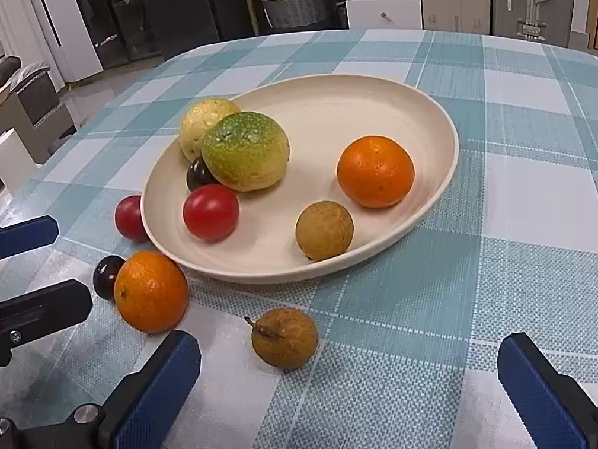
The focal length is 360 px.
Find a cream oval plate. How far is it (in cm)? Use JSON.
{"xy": [427, 124], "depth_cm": 22.8}
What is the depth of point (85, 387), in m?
0.145
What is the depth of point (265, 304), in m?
0.172
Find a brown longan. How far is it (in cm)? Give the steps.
Location: (285, 338)
Edge pixels: (251, 339), (318, 339)
Size in pixels = 318 - 251 = 67 px
Real size: about 2.6 cm
Depth = focal length * real size / size in pixels = 360 * 2.6 / 67 = 14.0 cm
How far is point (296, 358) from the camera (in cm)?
13.4
